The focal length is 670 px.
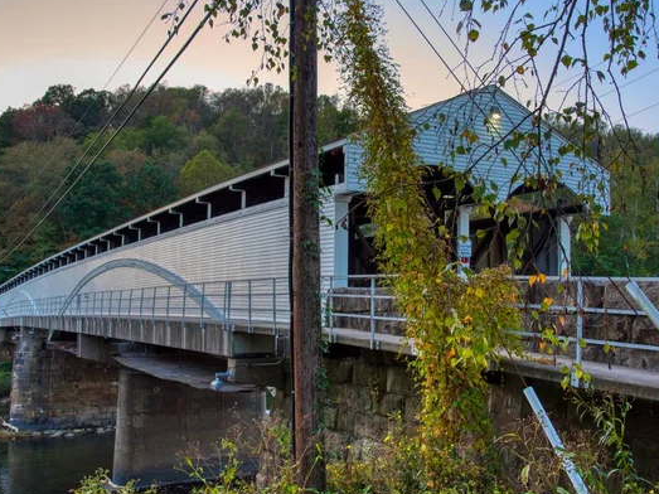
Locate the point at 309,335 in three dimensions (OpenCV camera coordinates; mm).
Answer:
(-206, 912, 6864)

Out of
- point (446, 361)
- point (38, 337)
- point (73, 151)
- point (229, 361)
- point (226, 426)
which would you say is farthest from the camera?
point (73, 151)

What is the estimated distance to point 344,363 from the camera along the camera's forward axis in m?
9.66

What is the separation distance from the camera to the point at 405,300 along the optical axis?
6.64 meters

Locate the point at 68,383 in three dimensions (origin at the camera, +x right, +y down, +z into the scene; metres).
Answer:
(-13.41, 7.03, 34.59)

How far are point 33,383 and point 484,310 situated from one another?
3228 cm

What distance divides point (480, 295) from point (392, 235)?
1771 millimetres

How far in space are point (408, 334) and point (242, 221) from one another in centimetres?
1182

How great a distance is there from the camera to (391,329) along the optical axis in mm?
9532

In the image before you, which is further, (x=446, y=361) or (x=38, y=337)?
(x=38, y=337)

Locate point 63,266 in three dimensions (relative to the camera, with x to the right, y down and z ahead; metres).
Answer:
(-17.70, 1.30, 44.79)

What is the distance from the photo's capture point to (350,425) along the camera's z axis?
9379 millimetres

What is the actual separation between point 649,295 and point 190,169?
64.0 m

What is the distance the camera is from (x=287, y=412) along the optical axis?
1110 cm

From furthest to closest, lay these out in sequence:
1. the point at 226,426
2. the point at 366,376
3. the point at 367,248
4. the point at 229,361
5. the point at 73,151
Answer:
the point at 73,151
the point at 226,426
the point at 367,248
the point at 229,361
the point at 366,376

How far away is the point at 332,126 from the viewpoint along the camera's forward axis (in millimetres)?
18439

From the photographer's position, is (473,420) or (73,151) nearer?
(473,420)

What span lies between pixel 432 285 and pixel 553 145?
11987mm

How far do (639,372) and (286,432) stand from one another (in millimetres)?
3688

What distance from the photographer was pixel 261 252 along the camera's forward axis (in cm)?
1678

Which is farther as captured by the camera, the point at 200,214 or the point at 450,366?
the point at 200,214

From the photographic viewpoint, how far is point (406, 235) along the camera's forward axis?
22.0 feet

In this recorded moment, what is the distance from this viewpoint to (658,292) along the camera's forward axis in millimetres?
5855
